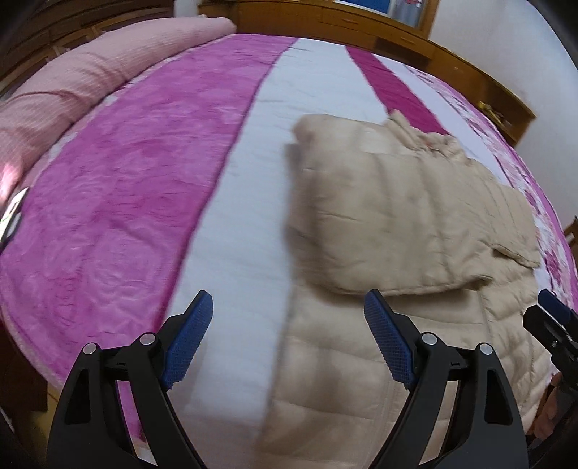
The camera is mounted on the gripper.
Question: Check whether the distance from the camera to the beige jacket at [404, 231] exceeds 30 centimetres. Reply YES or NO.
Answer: NO

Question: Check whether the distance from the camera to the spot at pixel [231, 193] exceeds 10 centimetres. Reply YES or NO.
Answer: YES

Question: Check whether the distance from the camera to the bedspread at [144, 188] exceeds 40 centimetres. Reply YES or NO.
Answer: NO

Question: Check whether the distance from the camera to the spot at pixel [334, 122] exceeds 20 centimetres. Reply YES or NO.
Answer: YES

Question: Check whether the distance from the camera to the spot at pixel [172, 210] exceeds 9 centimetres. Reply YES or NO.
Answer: YES

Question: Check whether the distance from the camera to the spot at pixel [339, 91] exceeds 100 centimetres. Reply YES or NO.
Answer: NO

